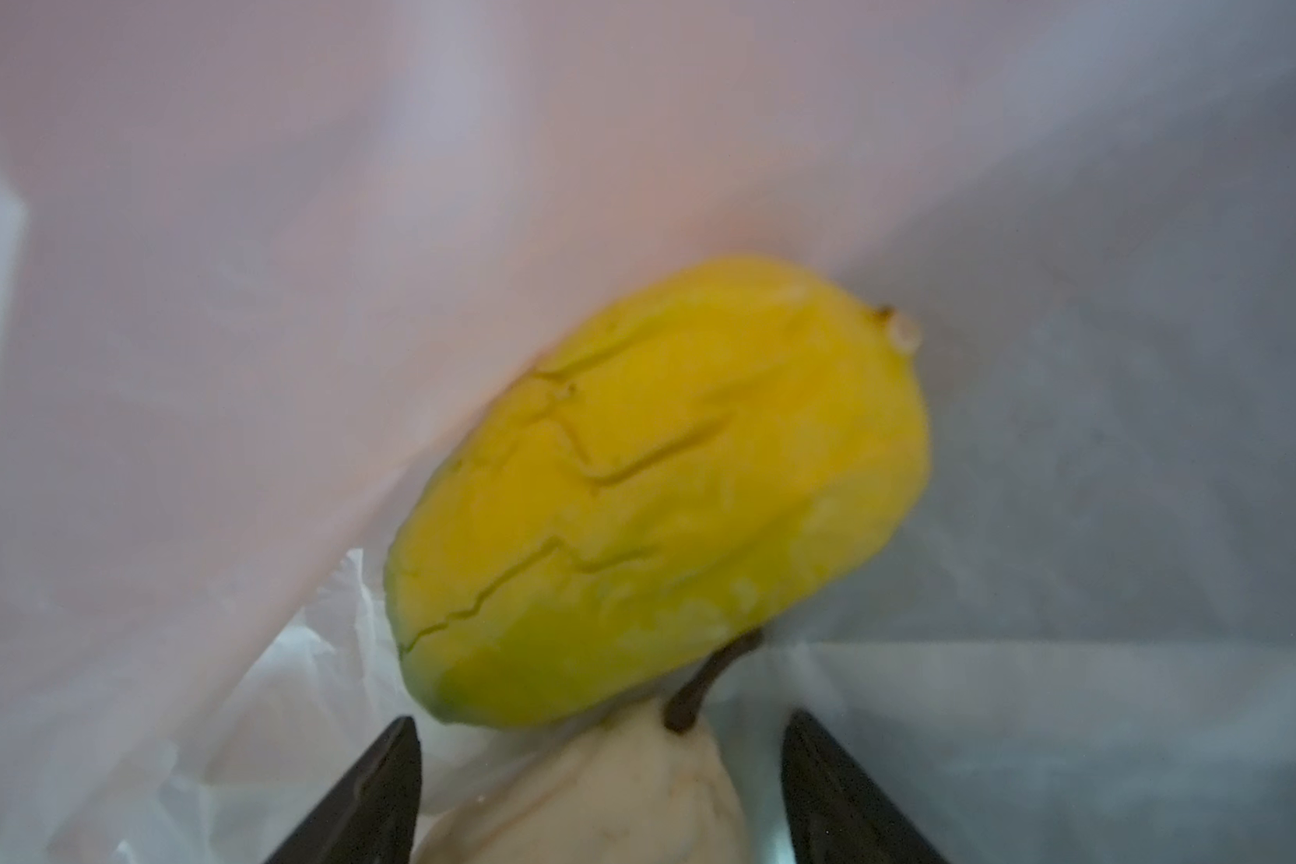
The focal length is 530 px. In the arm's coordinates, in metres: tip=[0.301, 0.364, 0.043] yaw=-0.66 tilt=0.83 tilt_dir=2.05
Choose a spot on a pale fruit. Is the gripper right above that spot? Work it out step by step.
Pale fruit: pixel (584, 831)
Where the gripper would land: (590, 744)
Error right in the picture ~ 0.008 m
Error up in the picture ~ -0.004 m
Picture right, in the arm's axes = (cos(yaw), sin(yaw)) = (cos(-0.66), sin(-0.66)) = (0.790, -0.613)
Picture up, in the arm's axes = (-sin(yaw), cos(yaw)) = (0.613, 0.790)
Move = error right * picture right + error up * picture up = 0.008 * (0.790, -0.613) + (-0.004) * (0.613, 0.790) = (0.004, -0.008) m
Goal = tip + move = (0.301, 0.364) + (0.004, -0.008) = (0.305, 0.356) m
Distance to move = sqrt(0.004**2 + (-0.008)**2) = 0.009 m
Lined up (within 0.02 m)? 0.009 < 0.02, so yes
